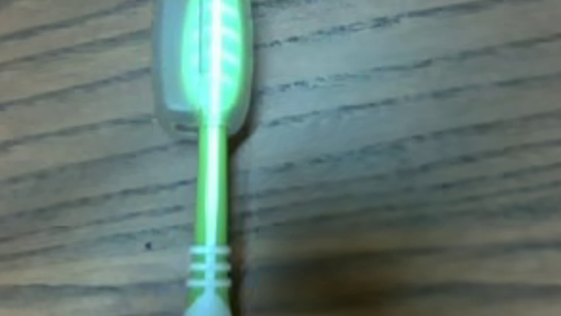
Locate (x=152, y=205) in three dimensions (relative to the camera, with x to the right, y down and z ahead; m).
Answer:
(-0.029, 0.011, 0.140)

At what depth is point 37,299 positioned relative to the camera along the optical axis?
0.138 meters

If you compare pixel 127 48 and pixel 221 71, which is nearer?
pixel 221 71

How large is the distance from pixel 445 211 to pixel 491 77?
0.031m

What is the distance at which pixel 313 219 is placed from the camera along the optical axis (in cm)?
13.8

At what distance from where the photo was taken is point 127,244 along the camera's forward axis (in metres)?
0.139

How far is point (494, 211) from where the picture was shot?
0.451ft

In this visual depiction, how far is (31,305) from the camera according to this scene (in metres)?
0.138

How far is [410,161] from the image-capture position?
5.47 inches

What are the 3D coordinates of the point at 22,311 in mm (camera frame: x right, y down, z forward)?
(-60, 35, 138)

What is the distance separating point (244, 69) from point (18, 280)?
71 millimetres

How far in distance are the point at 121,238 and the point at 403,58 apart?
7.5 centimetres

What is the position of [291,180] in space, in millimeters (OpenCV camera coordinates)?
(2, 5, 139)

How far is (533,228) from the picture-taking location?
0.137 metres

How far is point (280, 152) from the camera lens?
140mm

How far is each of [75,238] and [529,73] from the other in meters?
0.108

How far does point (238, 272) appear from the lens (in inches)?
5.43

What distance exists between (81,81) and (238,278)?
0.058 m

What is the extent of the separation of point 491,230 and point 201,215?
64 millimetres
